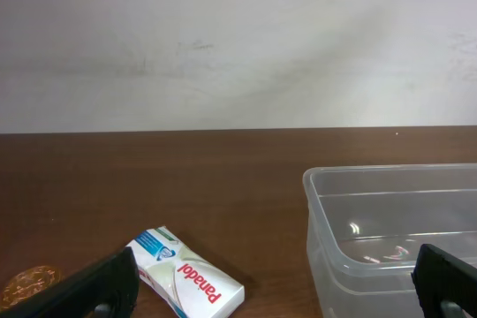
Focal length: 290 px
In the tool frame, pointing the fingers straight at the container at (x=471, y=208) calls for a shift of 23 centimetres right and 13 centimetres down.
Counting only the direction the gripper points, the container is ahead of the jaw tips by 21 centimetres.
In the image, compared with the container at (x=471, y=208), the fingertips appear lower.
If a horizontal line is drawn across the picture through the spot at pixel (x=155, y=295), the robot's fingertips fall above it.
